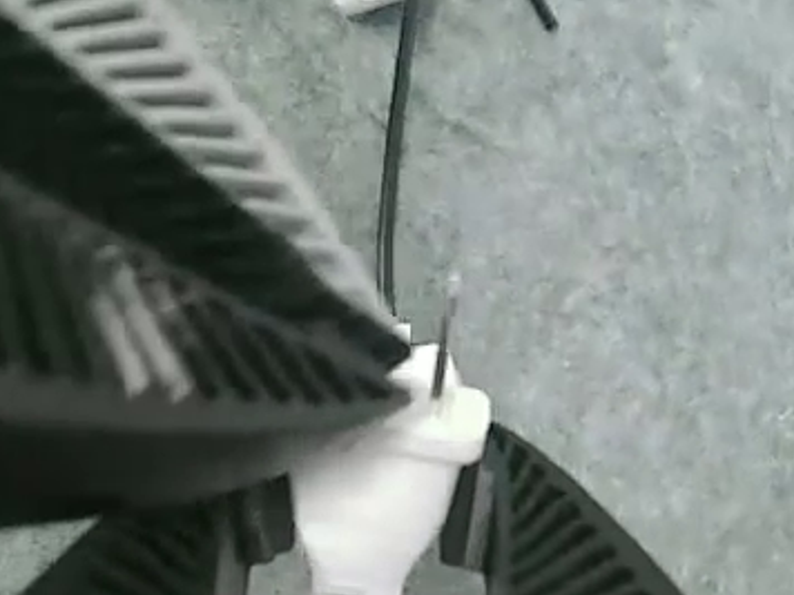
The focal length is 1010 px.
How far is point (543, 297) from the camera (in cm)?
33.4
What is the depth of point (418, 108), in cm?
32.4
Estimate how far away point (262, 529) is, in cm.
11.7
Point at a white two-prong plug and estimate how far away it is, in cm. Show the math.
Pixel: (373, 493)
Endpoints: (292, 491), (426, 547)
Size in pixels = sqrt((426 - 292)^2 + (547 - 491)^2) = 145 px
Actual size ≈ 1.8 cm
Distance from the camera = focal length * actual size / size in pixels = 1010 * 1.8 / 145 = 12.5 cm
